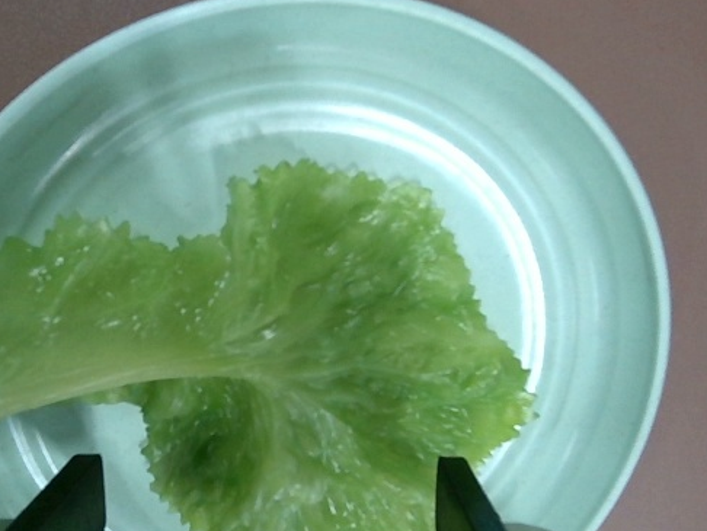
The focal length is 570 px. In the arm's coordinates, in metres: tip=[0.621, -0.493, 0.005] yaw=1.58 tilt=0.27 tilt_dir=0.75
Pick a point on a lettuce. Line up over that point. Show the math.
Lettuce: pixel (306, 352)
Going straight down, the gripper lands at: (270, 488)
Error right in the image ~ 0.010 m
Error up in the image ~ 0.046 m
Image right, in the arm's axes = (cos(yaw), sin(yaw)) = (cos(1.58), sin(1.58)) = (-0.009, 1.000)
Image up, in the arm's axes = (-sin(yaw), cos(yaw)) = (-1.000, -0.009)
Move = error right * image right + error up * image up = 0.010 * (-0.009, 1.000) + 0.046 * (-1.000, -0.009) = (-0.046, 0.010) m
New position = tip + move = (0.621, -0.493) + (-0.046, 0.010) = (0.575, -0.483) m
Distance to move = sqrt((-0.046)**2 + 0.010**2) = 0.047 m
Lined up before moving (within 0.02 m)? 0.047 >= 0.02, so no
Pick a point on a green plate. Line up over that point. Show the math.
Green plate: pixel (393, 86)
Going straight down, the gripper lands at: (270, 488)
Error right in the image ~ 0.034 m
Error up in the image ~ 0.111 m
Image right, in the arm's axes = (cos(yaw), sin(yaw)) = (cos(1.58), sin(1.58)) = (-0.009, 1.000)
Image up, in the arm's axes = (-sin(yaw), cos(yaw)) = (-1.000, -0.009)
Move = error right * image right + error up * image up = 0.034 * (-0.009, 1.000) + 0.111 * (-1.000, -0.009) = (-0.111, 0.033) m
New position = tip + move = (0.621, -0.493) + (-0.111, 0.033) = (0.510, -0.460) m
Distance to move = sqrt((-0.111)**2 + 0.033**2) = 0.116 m
Lined up before moving (within 0.02 m)? 0.116 >= 0.02, so no
